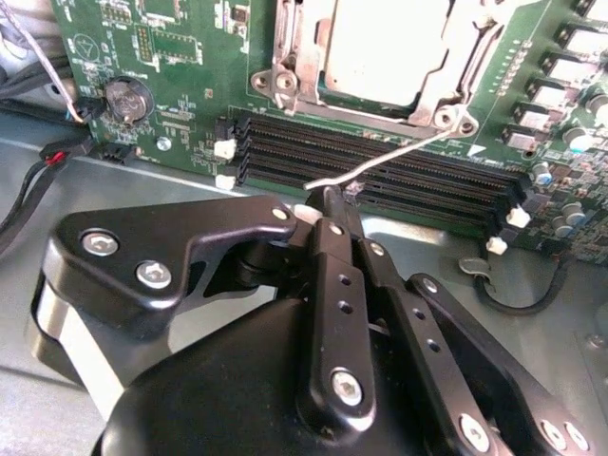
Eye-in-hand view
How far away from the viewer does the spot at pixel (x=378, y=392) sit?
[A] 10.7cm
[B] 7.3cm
[B] 7.3cm

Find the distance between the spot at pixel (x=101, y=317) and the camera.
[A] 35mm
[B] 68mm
[B] 68mm

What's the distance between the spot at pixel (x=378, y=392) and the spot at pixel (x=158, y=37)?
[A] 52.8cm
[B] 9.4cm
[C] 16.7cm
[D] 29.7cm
[C] 16.7cm

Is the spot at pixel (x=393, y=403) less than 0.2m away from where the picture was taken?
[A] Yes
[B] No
[A] Yes

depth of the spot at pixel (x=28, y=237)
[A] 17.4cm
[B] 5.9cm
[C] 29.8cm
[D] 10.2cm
[A] 17.4cm

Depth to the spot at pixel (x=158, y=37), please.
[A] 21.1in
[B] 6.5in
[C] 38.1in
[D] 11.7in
[B] 6.5in

